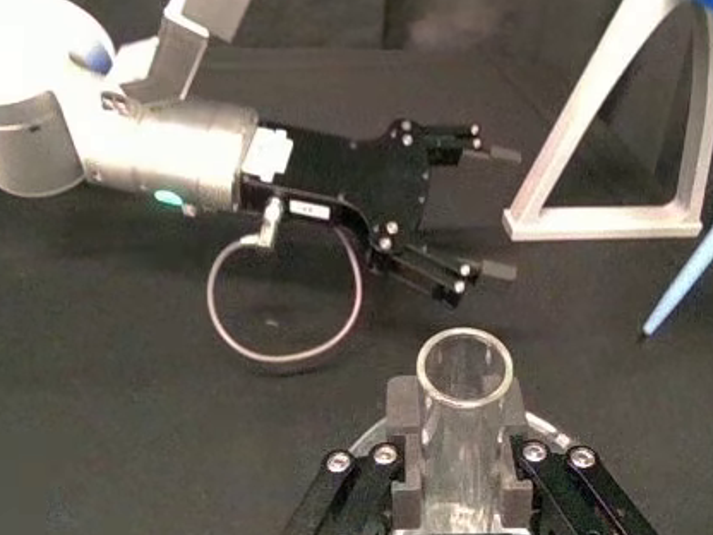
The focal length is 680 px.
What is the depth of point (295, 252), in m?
0.472
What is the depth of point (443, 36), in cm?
81.8
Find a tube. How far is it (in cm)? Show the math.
Location: (468, 446)
Opposite edges: (422, 431), (503, 431)
Span in the image = 503 - 422 = 81 px
True span ≈ 1.7 cm
Distance from the camera = focal length × true span / span in the image = 680 × 1.7 / 81 = 14.3 cm
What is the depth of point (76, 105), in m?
0.327
